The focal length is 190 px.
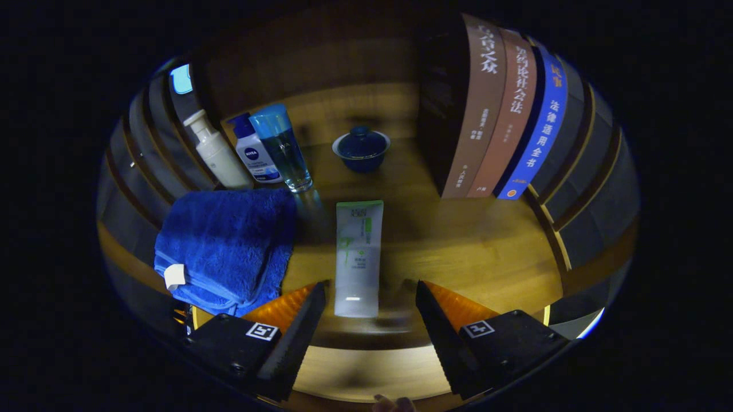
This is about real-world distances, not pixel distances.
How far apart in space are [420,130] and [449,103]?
121 millimetres

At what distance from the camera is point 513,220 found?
16.8 cm

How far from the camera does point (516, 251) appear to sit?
14.7cm

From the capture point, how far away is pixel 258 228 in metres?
0.136

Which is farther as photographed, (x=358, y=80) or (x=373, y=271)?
(x=358, y=80)

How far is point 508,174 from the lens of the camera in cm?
15.6

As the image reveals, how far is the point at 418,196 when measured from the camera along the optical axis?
0.658 ft

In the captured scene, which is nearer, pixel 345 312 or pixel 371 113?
pixel 345 312

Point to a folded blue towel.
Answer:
(226, 249)

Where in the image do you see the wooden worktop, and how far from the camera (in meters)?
[487, 252], 0.152 meters

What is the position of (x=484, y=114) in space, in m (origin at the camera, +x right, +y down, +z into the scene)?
(0.088, -0.088, 0.105)

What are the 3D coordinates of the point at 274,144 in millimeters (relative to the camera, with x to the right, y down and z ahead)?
(-95, -79, 157)

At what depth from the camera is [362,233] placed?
17.4cm

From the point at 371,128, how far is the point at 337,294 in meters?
0.267

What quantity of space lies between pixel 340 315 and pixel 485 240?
156mm

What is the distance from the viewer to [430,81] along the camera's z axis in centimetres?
16.1

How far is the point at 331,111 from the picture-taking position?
0.241 m

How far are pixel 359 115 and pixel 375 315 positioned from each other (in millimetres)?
290

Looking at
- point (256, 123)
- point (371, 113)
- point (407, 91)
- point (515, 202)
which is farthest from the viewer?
point (371, 113)
